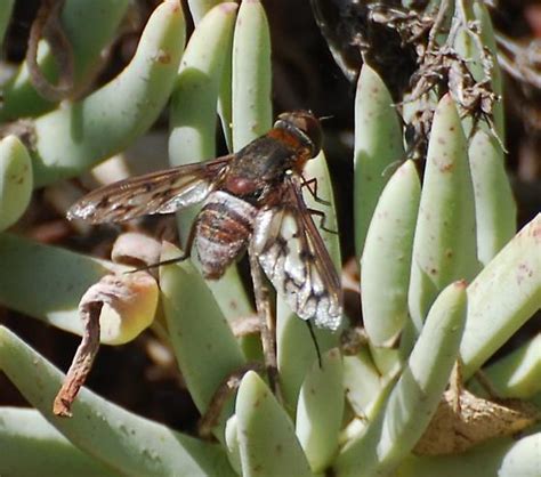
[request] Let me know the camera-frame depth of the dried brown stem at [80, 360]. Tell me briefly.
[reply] Estimated at 12.4cm.
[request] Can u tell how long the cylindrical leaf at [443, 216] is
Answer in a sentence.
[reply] I'd guess 1.6cm.
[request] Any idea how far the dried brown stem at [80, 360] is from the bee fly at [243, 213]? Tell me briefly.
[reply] Close to 2.4cm.
